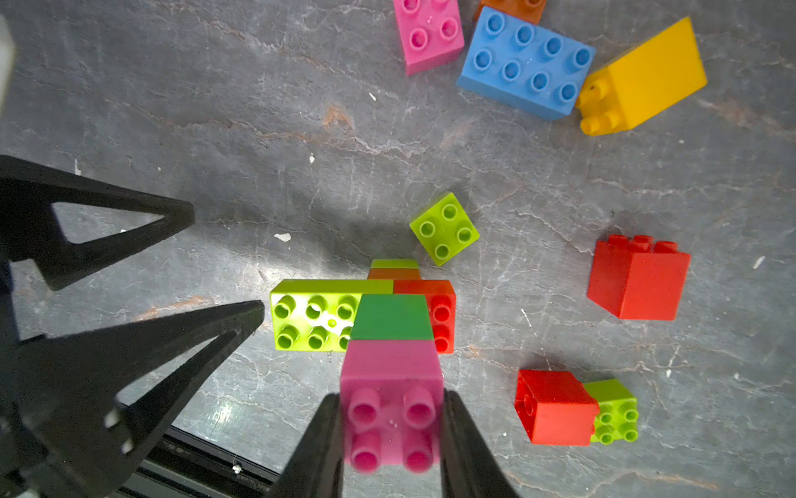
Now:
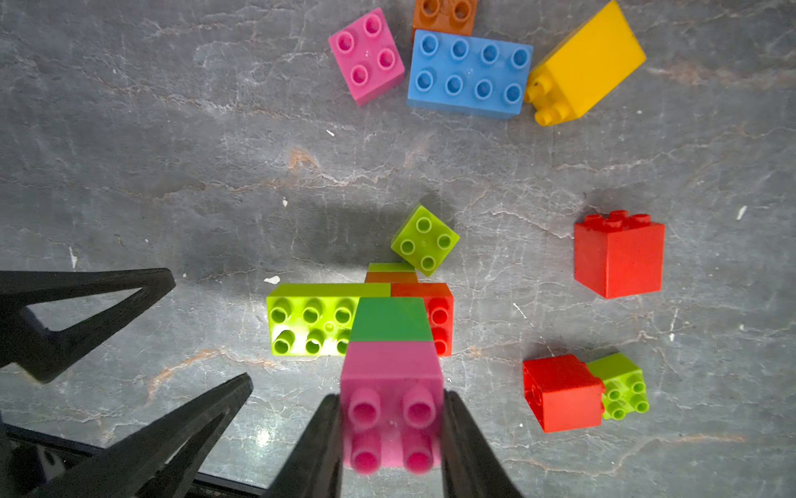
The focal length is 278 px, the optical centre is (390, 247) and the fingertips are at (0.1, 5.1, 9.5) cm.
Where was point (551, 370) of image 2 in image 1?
[547, 383]
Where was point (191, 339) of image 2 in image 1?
[186, 282]
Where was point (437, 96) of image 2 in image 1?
[492, 78]
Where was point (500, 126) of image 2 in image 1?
[544, 127]
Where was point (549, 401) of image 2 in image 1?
[543, 412]
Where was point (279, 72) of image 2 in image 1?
[332, 22]
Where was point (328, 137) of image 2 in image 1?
[369, 101]
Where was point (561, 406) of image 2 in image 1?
[553, 419]
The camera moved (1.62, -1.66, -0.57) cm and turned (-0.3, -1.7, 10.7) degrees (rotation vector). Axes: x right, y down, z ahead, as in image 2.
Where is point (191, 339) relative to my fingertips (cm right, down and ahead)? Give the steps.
Same point in image 1: (186, 282)
Lens distortion: small, but non-square pixels can throw off triangulation
Depth by eye: about 21.5 cm
Right of the camera: about -15.4 cm
Down from the camera: about 6.6 cm
Offset = (right, down, depth) - fingertips = (-15.4, 6.6, 21.5) - (0.1, 5.1, 9.5) = (-15.5, 1.5, 12.0) cm
Between the fingers? no
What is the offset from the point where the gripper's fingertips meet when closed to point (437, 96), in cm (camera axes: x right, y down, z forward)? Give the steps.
Same point in image 1: (492, 78)
Lens distortion: small
Corrected for the turn = (492, 78) rotated by (0.3, 1.7, -10.7) degrees = (468, 57)
Disparity in y = 57 - 96 = -39 px
Pixels from centre = 57 - 247 = -190 px
Depth = (focal length * move down - pixels from centre * move ahead) / disparity = (278 * (-1.66) - (-190) * (-0.57)) / (-39) = (-461.48 - 108.3) / (-39) = -569.78 / (-39) = 14.6 cm
Right of the camera: about 2.5 cm
Down from the camera: about -7.4 cm
Offset = (right, down, depth) - fingertips = (2.5, -7.4, 14.6) - (0.1, 5.1, 9.5) = (2.4, -12.5, 5.1) cm
Between the fingers? no
